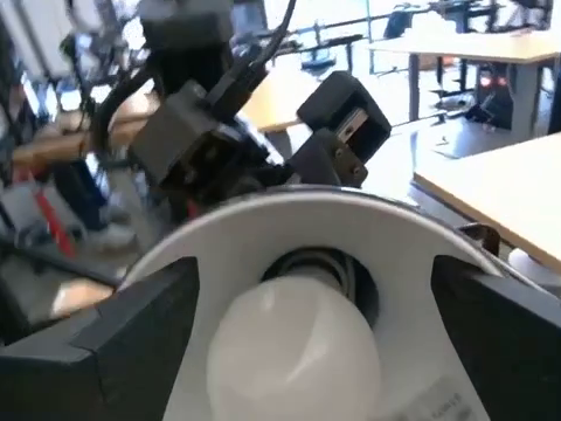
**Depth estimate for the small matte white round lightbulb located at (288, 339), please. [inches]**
4.5

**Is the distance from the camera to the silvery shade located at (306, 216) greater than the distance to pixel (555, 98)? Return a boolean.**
false

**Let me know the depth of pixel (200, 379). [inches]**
5.0

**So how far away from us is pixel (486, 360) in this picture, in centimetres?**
8.2

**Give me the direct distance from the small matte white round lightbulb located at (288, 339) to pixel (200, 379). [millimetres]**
35

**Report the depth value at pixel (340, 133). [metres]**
0.246

